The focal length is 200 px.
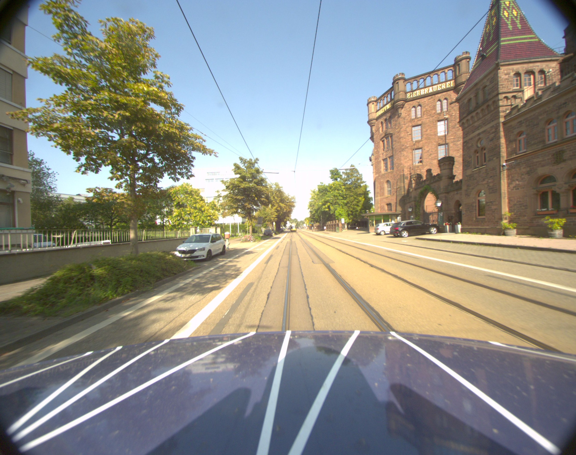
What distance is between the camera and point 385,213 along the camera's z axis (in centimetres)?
2977

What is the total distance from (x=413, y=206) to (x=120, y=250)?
100ft

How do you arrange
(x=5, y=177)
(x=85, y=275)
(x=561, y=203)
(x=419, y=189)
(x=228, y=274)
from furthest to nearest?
1. (x=419, y=189)
2. (x=5, y=177)
3. (x=561, y=203)
4. (x=228, y=274)
5. (x=85, y=275)

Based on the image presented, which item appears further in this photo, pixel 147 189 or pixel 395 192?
pixel 395 192

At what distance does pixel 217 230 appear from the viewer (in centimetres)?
2497

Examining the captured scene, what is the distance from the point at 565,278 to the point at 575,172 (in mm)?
9713

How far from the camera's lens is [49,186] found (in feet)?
95.2

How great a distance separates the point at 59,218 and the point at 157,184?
37408 mm

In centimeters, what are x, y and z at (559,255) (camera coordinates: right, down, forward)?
(1094, 104, 820)

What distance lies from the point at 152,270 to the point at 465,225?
2226 cm

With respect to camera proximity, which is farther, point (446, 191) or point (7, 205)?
point (446, 191)

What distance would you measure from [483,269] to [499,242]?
741cm

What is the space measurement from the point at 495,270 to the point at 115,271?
1181 cm

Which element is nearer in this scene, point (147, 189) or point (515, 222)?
point (147, 189)

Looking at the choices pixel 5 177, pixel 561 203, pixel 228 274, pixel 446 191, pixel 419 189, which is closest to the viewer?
pixel 228 274

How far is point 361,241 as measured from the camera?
66.9ft

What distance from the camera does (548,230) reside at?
1169cm

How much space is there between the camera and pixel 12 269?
6562 millimetres

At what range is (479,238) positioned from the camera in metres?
14.1

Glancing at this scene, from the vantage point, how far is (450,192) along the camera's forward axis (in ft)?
64.1

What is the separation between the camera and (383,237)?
77.9ft

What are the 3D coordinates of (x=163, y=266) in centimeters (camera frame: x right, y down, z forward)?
(-435, 126, 701)

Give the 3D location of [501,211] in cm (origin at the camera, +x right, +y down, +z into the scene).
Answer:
(1467, -128, 1398)
